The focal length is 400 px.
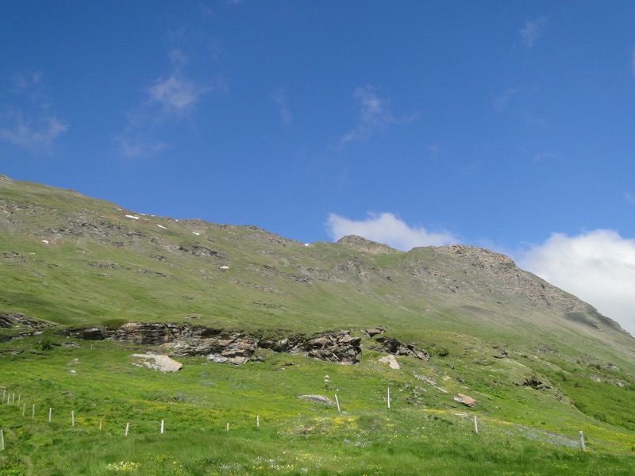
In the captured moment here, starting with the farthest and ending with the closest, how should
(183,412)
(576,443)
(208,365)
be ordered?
(208,365) > (183,412) > (576,443)

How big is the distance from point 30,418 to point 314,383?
39467 millimetres

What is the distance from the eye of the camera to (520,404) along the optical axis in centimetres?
6806

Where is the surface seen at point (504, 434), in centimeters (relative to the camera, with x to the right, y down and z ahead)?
(1345, 1414, 2878)

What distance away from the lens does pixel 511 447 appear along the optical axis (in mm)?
23562

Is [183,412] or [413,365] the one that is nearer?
[183,412]

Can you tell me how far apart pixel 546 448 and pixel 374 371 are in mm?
48090

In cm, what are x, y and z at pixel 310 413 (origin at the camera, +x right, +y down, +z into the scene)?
(-78, 2022, 4600)

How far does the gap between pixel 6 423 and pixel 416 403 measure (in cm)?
4682

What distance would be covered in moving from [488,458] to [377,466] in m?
7.09

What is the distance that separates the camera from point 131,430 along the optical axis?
31422 mm

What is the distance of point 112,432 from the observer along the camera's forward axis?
30.2m

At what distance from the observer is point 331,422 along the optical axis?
100.0ft

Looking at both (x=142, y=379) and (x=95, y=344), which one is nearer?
(x=142, y=379)

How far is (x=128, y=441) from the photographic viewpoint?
22.2 m

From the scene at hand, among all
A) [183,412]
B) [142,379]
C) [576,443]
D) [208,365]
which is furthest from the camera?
[208,365]

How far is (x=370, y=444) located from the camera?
24.1 meters

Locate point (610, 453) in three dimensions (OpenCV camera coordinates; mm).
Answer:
(17900, 13153, 24406)

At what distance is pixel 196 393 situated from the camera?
169 ft

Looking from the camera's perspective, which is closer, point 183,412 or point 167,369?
point 183,412

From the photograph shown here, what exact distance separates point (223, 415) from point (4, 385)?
26514mm

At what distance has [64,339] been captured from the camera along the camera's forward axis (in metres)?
75.8

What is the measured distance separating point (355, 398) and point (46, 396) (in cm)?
3796
